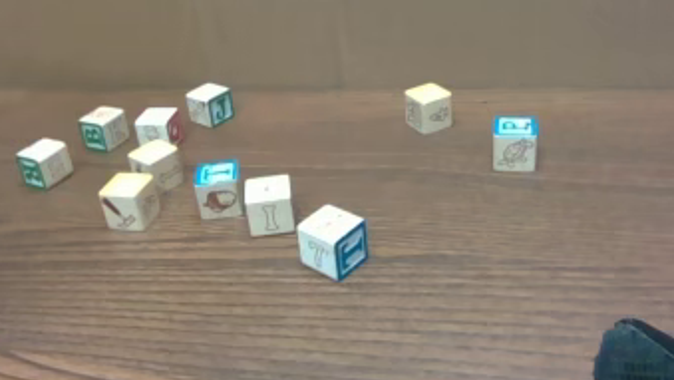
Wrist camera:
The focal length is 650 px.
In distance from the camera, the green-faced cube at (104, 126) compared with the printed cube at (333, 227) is farther.
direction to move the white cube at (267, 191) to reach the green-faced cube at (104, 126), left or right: left
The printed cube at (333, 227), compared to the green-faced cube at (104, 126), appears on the right side in the image.
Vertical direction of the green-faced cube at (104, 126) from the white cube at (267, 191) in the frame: up
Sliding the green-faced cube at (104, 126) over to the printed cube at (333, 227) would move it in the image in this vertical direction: down.
